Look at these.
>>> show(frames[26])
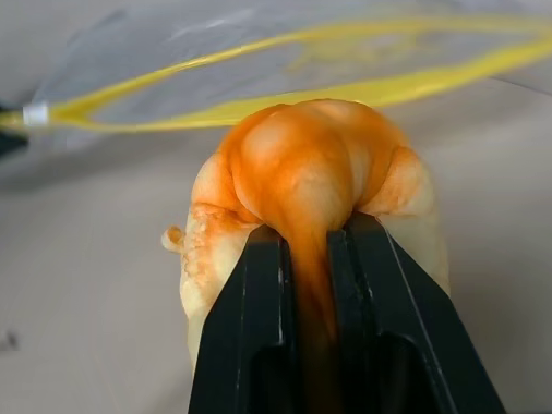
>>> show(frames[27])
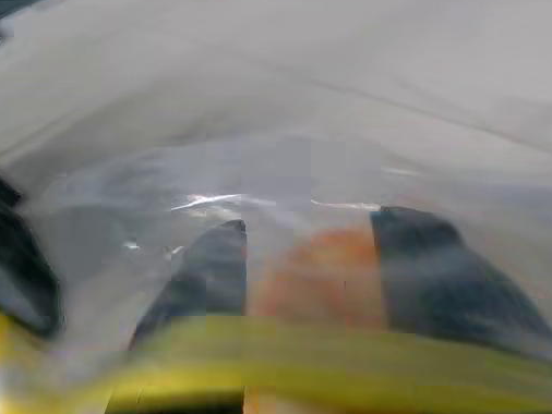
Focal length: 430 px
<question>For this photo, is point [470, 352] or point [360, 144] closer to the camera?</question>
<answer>point [470, 352]</answer>
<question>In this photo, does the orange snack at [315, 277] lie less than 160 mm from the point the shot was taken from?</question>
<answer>yep</answer>
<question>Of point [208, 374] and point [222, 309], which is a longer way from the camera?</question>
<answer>point [222, 309]</answer>
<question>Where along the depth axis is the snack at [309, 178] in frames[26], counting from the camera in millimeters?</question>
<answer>81 mm</answer>
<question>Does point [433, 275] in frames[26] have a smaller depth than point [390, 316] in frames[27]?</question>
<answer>yep</answer>
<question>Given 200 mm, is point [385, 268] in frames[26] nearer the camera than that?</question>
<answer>yep</answer>
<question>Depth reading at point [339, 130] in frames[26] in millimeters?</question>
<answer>92 mm</answer>
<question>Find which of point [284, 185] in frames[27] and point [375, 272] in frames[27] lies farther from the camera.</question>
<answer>point [284, 185] in frames[27]</answer>
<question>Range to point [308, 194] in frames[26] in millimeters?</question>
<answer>80 mm</answer>
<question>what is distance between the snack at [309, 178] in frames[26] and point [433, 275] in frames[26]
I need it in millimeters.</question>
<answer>32 mm</answer>
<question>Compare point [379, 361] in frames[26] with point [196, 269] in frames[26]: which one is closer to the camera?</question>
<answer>point [379, 361] in frames[26]</answer>
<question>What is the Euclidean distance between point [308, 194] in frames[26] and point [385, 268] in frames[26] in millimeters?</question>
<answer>20 mm</answer>
